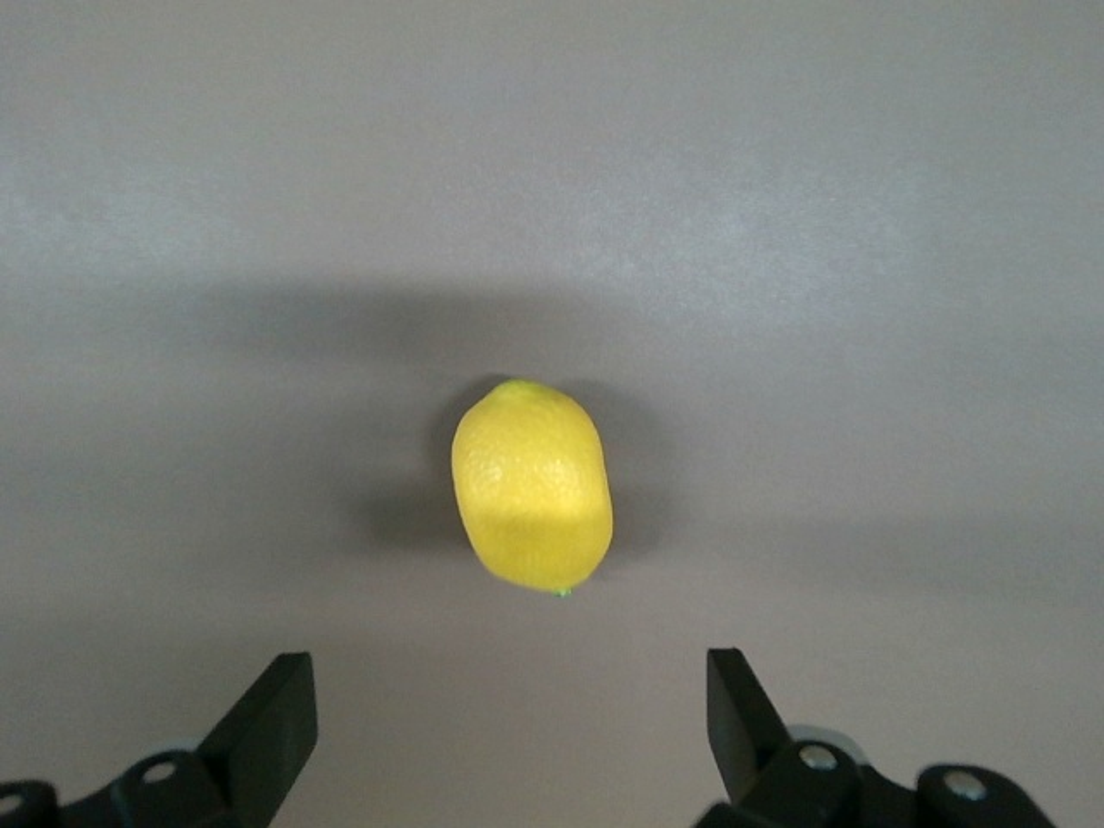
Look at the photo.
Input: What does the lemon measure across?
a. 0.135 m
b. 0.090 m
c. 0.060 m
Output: c
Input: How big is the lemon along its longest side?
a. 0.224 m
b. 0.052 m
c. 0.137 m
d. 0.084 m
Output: d
